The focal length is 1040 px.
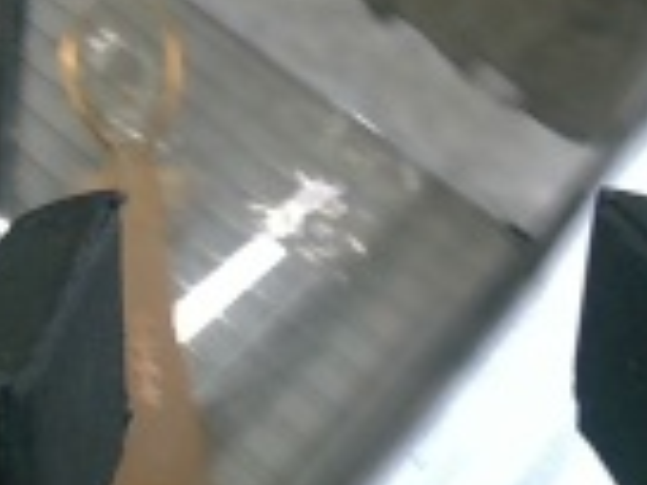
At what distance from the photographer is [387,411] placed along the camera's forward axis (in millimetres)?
223

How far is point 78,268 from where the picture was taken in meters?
0.09

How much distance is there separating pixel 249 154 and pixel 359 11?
4.4 cm

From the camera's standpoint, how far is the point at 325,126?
0.26 metres

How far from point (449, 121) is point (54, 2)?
11.0cm

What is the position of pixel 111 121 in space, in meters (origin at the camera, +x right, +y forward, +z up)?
(-0.053, 0.252, 0.030)

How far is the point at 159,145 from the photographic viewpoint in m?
0.25

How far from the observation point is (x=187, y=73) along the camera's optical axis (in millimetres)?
265

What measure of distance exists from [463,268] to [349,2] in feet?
0.23

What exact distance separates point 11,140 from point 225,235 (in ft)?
0.19

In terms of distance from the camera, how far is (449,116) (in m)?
0.25

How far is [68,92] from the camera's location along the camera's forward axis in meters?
0.25

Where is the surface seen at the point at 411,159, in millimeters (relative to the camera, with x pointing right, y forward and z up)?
(22, 262, 21)

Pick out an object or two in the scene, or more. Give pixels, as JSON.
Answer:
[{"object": "spoon", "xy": [135, 254]}]

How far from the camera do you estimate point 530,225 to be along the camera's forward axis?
251 millimetres
